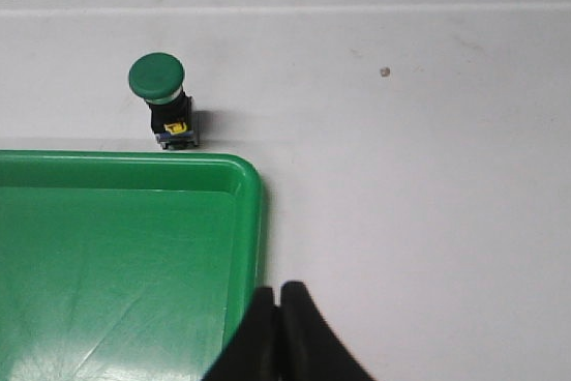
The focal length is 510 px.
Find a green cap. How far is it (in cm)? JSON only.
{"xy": [157, 72], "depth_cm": 34.7}
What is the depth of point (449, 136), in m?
0.401
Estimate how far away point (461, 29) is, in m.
0.448
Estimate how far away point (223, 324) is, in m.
0.343
